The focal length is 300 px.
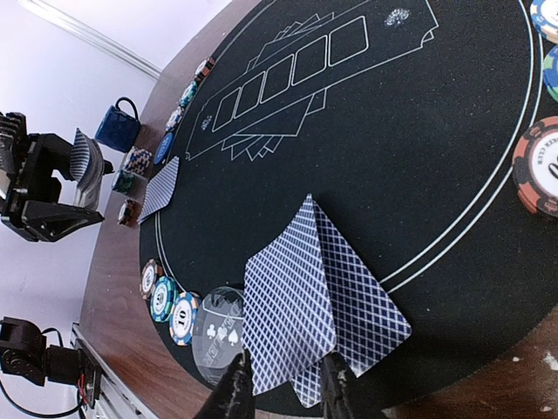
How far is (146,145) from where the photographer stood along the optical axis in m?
0.489

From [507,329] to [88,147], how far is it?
0.292m

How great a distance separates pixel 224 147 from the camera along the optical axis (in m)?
0.254

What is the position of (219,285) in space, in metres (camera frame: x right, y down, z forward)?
(-0.042, 0.052, 0.188)

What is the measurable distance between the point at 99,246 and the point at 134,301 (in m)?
0.295

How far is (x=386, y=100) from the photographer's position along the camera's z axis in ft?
0.482

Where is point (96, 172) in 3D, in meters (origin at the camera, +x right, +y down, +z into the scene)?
(-0.157, -0.029, 0.214)

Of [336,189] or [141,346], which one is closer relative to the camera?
[336,189]

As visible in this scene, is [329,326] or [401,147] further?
[401,147]

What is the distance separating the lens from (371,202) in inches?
5.23

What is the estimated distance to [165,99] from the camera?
1.735ft

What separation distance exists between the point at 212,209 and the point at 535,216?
0.210 metres

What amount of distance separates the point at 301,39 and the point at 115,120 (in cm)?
49.3

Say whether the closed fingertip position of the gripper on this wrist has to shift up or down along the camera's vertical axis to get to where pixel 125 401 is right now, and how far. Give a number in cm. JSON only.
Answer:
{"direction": "down", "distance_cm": 15.4}

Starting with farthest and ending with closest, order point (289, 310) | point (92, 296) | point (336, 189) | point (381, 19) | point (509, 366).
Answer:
point (92, 296)
point (381, 19)
point (336, 189)
point (289, 310)
point (509, 366)

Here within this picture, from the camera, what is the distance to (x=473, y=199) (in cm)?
9.9

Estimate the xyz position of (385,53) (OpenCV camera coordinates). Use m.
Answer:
(0.064, -0.095, 0.159)

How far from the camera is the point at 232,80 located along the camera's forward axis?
0.306 metres

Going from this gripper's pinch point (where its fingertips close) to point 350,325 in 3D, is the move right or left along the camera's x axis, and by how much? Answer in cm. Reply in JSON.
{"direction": "right", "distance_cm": 2.6}

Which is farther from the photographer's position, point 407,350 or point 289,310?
point 289,310

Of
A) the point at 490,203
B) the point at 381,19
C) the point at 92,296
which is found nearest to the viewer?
the point at 490,203

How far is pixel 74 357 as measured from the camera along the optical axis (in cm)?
34.4

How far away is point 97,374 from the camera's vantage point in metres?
0.304

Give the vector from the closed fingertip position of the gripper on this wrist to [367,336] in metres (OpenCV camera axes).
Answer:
(0.032, -0.003, 0.015)

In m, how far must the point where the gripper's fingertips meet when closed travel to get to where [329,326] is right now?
0.020

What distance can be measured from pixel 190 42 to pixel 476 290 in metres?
0.748

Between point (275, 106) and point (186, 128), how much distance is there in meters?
0.172
